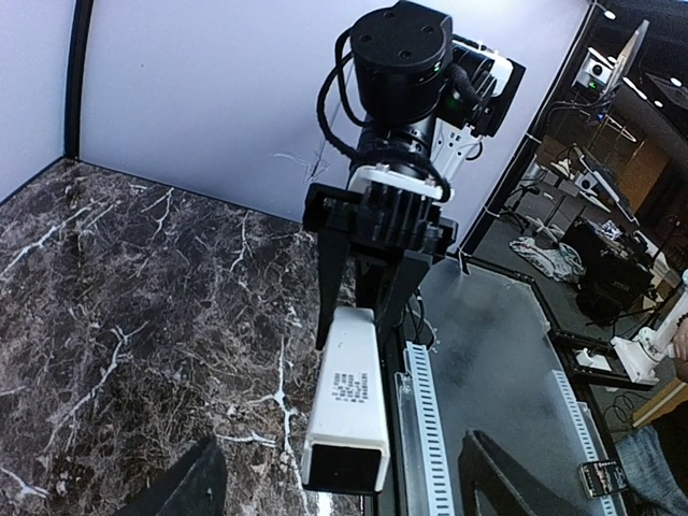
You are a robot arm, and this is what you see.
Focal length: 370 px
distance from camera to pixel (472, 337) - 27 inches.
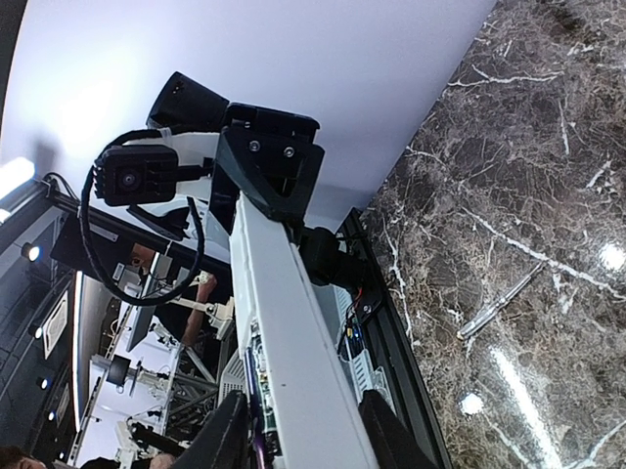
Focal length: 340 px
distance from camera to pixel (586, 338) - 8 inches.
